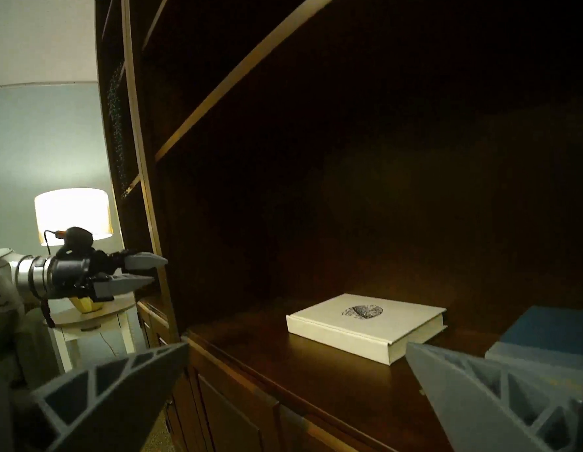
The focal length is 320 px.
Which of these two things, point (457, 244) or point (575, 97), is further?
point (457, 244)

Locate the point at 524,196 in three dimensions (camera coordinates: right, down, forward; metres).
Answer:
(0.305, -0.043, 0.390)

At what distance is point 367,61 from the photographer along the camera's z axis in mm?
385

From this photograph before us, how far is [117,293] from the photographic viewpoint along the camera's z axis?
1.469 feet

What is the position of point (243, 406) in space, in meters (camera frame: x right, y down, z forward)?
(-0.075, 0.275, 0.456)

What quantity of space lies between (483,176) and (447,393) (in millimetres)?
435

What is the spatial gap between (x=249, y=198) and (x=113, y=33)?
91.6 cm

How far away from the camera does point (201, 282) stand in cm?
76.5

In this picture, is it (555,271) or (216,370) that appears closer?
(555,271)

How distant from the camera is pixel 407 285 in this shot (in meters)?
0.555

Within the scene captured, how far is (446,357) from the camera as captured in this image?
0.085m

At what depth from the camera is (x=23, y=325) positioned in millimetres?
1600

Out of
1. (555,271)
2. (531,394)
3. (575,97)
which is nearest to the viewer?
(531,394)

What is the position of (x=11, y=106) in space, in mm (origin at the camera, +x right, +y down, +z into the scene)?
(-2388, -1068, 2394)

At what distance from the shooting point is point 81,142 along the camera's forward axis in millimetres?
2723

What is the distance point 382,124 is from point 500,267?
0.303 metres

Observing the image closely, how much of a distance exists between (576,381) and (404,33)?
1.224 ft

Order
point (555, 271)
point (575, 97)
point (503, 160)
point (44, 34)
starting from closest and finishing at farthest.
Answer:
point (575, 97) → point (555, 271) → point (503, 160) → point (44, 34)

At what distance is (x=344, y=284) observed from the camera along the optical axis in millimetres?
686

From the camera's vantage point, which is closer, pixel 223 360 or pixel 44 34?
pixel 223 360

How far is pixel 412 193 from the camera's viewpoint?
0.527m

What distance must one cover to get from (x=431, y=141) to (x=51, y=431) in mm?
540

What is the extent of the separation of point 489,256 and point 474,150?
0.506ft
